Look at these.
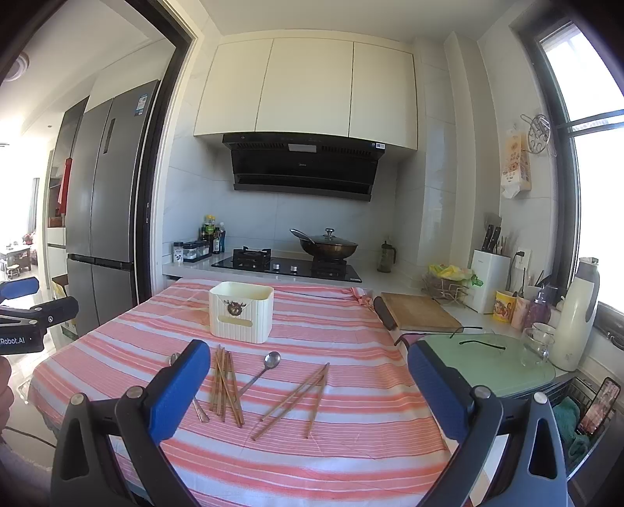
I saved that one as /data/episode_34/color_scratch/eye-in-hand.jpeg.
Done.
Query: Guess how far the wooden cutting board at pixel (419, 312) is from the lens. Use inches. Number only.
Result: 27.5
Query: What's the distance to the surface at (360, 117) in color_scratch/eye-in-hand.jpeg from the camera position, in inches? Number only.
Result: 41.4
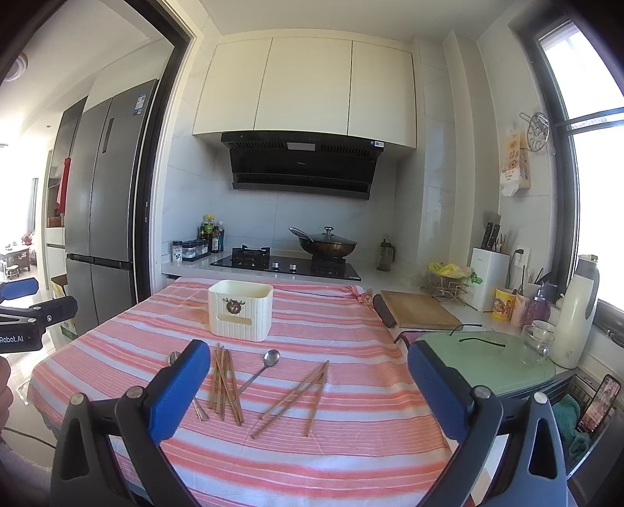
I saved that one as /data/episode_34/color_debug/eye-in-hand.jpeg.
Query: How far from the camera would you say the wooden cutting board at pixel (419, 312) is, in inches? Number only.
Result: 26.8
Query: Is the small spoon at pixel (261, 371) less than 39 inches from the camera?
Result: yes
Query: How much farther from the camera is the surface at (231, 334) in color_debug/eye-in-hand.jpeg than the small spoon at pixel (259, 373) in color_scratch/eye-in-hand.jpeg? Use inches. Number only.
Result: 4.7
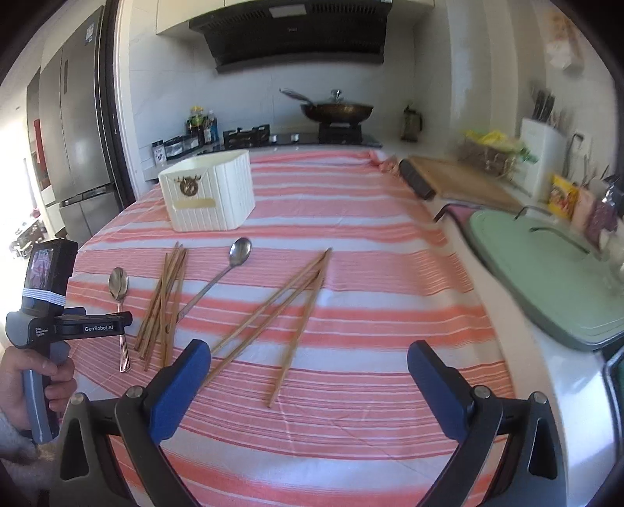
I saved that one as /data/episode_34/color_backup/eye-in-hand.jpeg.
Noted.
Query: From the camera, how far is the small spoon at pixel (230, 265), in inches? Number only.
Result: 12.9
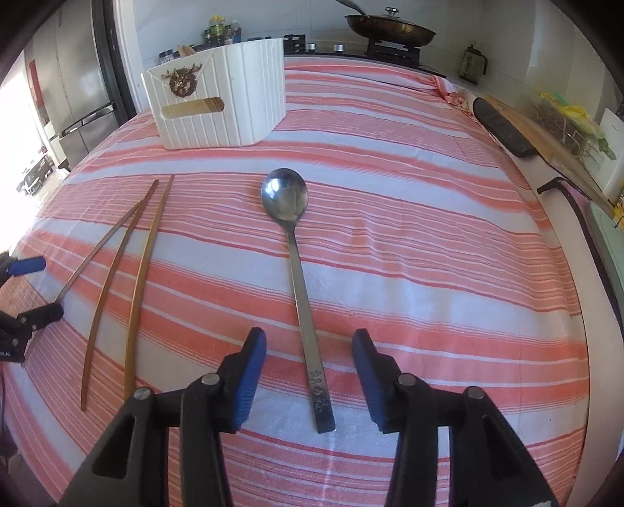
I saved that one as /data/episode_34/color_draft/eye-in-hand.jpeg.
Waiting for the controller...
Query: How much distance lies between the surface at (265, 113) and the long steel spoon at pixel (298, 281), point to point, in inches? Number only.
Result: 8.2
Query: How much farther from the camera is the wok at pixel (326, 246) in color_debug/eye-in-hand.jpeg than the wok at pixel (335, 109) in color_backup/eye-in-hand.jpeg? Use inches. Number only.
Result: 16.0
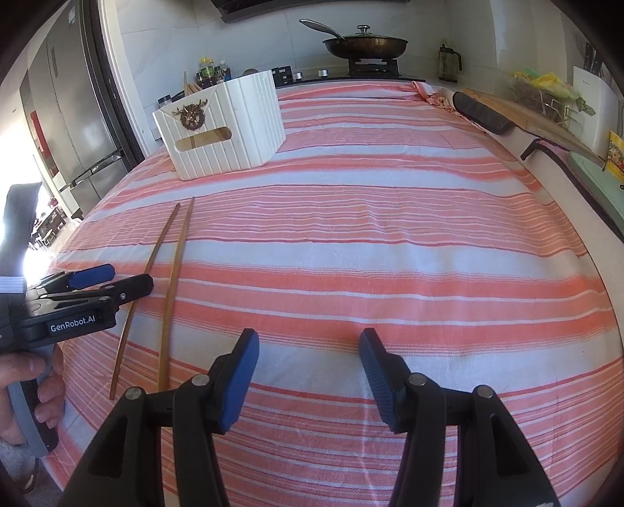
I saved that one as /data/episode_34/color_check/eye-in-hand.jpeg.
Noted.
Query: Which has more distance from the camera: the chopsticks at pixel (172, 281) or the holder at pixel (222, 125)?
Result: holder
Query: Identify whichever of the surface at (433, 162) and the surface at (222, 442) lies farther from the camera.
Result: surface at (433, 162)
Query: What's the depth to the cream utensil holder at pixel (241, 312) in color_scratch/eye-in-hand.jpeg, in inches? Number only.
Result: 22.6
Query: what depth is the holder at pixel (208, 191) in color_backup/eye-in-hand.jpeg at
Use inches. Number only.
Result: 14.3
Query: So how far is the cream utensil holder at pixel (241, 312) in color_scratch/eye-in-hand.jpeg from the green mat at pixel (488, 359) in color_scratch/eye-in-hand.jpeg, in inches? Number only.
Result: 24.0
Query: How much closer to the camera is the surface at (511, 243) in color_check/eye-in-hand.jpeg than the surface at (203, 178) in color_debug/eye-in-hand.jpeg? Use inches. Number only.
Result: 48.0
